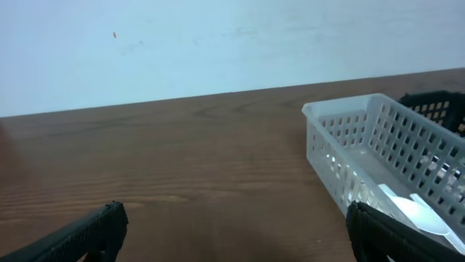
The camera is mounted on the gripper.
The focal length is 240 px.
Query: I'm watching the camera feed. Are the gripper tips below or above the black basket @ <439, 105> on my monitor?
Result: below
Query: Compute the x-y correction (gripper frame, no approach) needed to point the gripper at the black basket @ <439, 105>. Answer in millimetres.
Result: right by 315; down by 49
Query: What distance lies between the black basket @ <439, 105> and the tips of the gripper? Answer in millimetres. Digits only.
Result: 417
